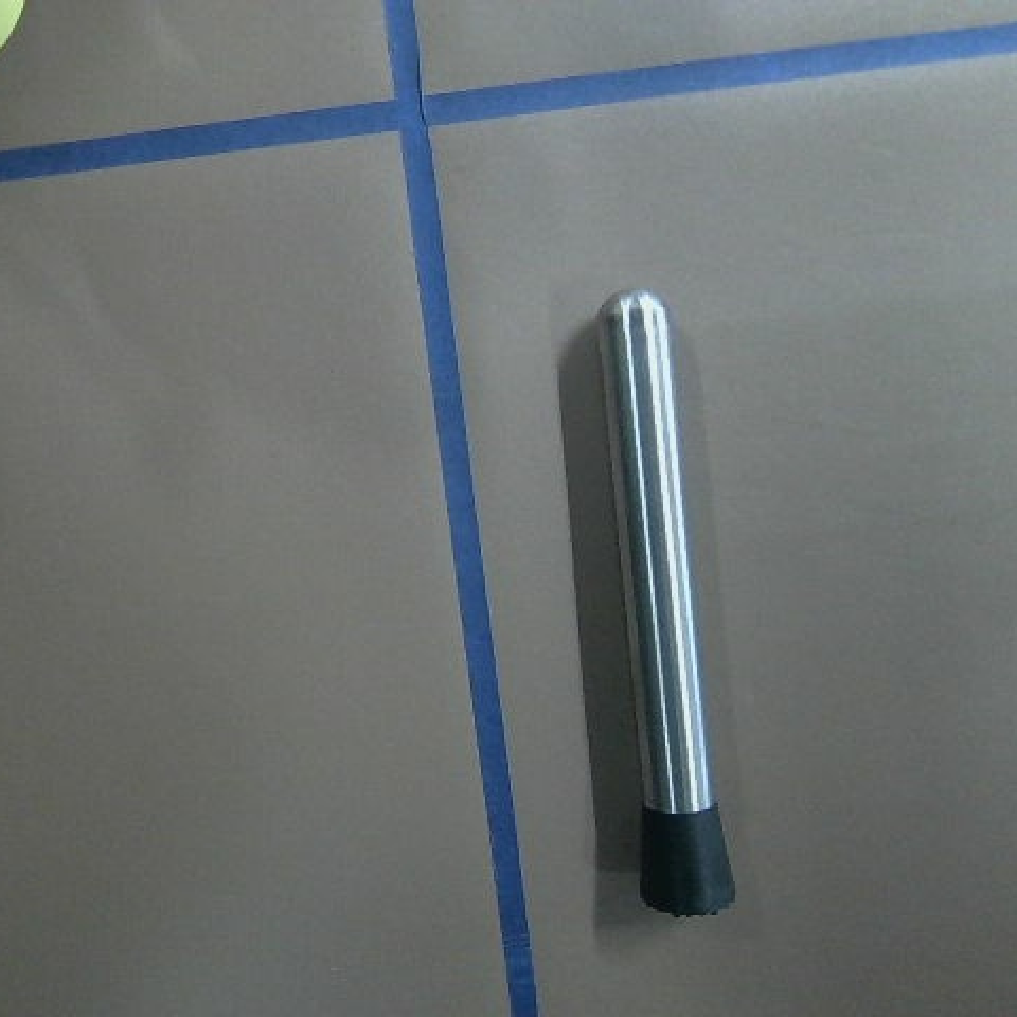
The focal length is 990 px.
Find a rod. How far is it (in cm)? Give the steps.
Location: (664, 615)
Edges: (644, 292), (689, 915)
Apparent span = sqrt((689 - 644)^2 + (915 - 292)^2) = 625 px
Real span ≈ 20.8 cm
Depth = focal length * real span / apparent span = 990 * 20.8 / 625 = 32.9 cm
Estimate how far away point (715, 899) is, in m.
0.333
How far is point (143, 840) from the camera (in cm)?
34.8
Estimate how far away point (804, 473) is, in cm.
34.0
